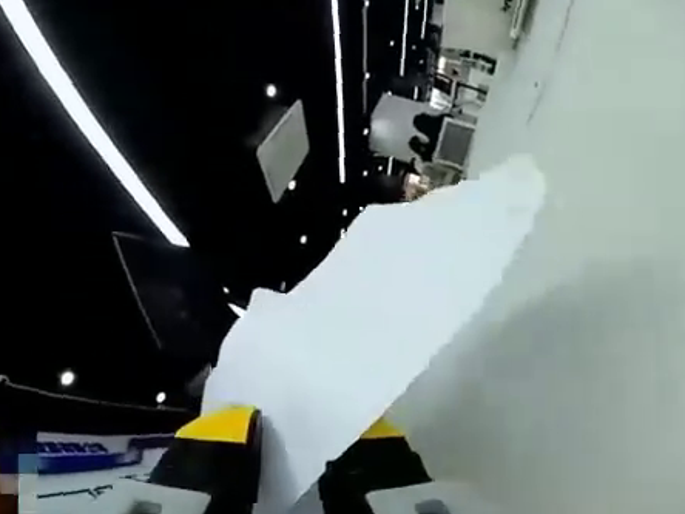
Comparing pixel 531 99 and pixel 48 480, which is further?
pixel 48 480

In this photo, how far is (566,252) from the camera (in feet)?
0.522

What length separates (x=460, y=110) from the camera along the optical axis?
3.130 metres

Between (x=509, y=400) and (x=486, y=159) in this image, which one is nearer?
(x=509, y=400)

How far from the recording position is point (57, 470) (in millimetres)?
1209

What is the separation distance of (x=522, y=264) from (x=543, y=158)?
10.3cm

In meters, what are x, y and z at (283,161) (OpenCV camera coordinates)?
(-0.663, -1.109, 3.617)

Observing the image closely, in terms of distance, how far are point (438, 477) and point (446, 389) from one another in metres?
0.113

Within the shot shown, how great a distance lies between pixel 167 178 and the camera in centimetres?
242.3

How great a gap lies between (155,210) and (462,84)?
314.4cm

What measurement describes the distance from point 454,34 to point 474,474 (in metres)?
0.665

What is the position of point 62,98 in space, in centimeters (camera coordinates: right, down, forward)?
(-142.7, -87.5, 109.1)

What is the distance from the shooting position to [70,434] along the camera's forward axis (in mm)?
1715

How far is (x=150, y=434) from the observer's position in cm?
290.0

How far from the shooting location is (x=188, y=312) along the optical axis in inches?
37.20

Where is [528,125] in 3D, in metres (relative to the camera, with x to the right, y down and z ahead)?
(0.231, -0.155, 0.326)

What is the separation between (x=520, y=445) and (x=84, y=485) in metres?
2.553

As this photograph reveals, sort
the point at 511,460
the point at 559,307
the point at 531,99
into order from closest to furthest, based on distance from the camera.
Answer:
the point at 511,460
the point at 559,307
the point at 531,99

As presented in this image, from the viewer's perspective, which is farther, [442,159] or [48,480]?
[442,159]

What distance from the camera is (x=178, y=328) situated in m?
1.024

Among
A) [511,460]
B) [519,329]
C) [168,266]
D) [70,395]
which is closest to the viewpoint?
[511,460]

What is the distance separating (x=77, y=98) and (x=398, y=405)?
2.000 m

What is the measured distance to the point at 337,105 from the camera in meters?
4.712
